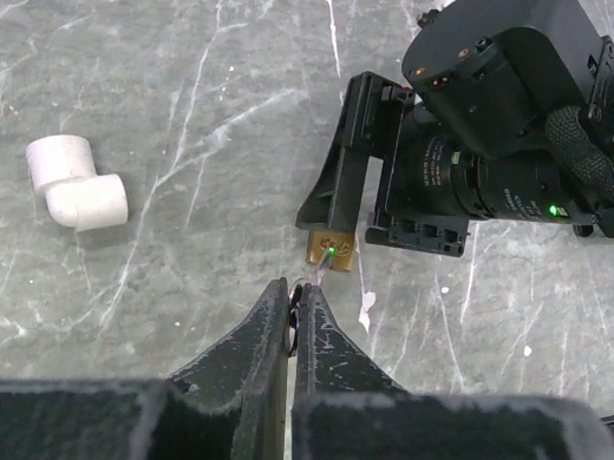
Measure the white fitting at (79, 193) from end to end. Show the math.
Real span ≈ 6.0 cm
Edges: (66, 134), (88, 228)
Span in pixels = √((88 - 66)² + (228 - 134)²) = 97 px
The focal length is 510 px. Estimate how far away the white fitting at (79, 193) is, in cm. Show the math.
Distance = focal length × real span / span in pixels = 510 × 6.0 / 97 = 31.5 cm
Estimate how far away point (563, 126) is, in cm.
20.4
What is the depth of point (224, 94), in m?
0.41
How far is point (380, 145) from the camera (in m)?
0.32
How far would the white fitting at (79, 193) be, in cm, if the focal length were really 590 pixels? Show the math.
Distance = focal length × real span / span in pixels = 590 × 6.0 / 97 = 36.5 cm
